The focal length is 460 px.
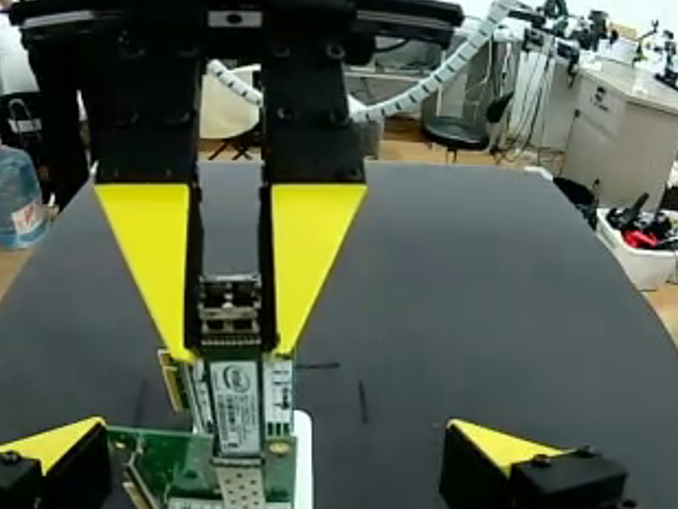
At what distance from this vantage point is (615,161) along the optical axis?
166.2 cm

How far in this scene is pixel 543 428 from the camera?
0.312 metres

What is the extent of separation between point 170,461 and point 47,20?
0.159 m

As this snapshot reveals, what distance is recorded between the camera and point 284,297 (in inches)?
4.64

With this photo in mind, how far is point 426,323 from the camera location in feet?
1.315

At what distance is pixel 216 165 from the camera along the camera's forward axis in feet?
2.055

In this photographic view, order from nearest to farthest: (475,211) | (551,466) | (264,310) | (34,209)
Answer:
(551,466) < (264,310) < (475,211) < (34,209)

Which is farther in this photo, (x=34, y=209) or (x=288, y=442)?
(x=34, y=209)

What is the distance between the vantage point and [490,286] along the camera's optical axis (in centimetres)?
44.8

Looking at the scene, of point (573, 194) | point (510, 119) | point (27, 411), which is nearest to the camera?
point (27, 411)

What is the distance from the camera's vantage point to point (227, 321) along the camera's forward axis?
0.373ft

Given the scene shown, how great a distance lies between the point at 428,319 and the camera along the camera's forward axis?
405mm

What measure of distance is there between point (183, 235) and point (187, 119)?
0.035 metres

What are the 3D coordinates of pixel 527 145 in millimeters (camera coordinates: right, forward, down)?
(1200, 2683, -672)

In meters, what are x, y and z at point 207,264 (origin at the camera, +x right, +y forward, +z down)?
(-0.130, 0.445, 0.010)

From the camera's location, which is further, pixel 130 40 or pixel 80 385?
pixel 80 385

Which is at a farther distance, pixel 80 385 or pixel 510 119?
pixel 510 119

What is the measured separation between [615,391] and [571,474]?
1.128 ft

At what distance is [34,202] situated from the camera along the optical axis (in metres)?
1.613

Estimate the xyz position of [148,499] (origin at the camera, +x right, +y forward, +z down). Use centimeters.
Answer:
(-6.9, 14.5, 9.3)

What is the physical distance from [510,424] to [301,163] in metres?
0.280

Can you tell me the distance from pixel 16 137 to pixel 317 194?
2.442 metres

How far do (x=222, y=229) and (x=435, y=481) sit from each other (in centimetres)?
34.5
